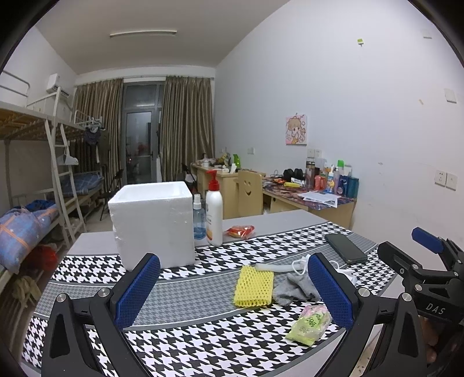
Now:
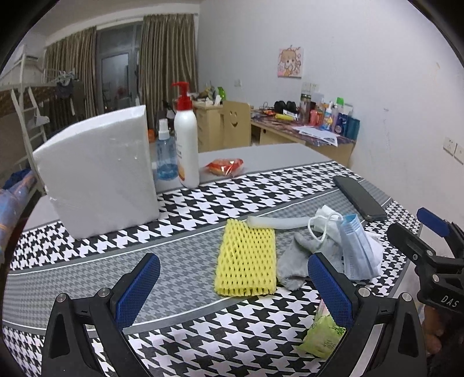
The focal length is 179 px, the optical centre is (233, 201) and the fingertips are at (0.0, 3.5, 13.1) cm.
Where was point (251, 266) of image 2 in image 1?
[256, 290]
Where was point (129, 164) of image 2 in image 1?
[180, 225]
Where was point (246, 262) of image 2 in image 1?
[253, 288]
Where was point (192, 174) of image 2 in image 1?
[217, 236]
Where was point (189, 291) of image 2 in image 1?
[217, 304]
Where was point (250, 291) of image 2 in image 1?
[256, 303]
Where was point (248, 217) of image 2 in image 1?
[256, 264]
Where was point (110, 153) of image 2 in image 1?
[169, 216]
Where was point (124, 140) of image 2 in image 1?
[180, 210]
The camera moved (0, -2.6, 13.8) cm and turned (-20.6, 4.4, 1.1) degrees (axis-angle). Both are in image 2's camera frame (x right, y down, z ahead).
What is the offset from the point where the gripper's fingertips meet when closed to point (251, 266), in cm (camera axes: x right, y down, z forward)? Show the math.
In image 1: (256, 290)
Lens distortion: too large to triangulate
Depth ≈ 18.4 cm
Right of the camera ≈ 2.0 cm
Down from the camera ≈ 7.0 cm
From the fingertips = (right, down, depth) - fingertips = (2.0, 7.0, 18.4) - (0.0, 3.5, 13.1) = (2.0, 3.5, 5.3) cm
Between the fingers? no
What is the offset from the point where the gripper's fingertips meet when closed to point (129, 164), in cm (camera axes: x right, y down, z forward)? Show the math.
In image 1: (180, 225)
Lens distortion: too large to triangulate
Depth ≈ 19.3 cm
Right of the camera ≈ -13.0 cm
Down from the camera ≈ -4.6 cm
From the fingertips = (right, down, depth) - fingertips = (-13.0, -4.6, 19.3) - (0.0, 3.5, 13.1) = (-13.0, -8.1, 6.2) cm
Between the fingers? no
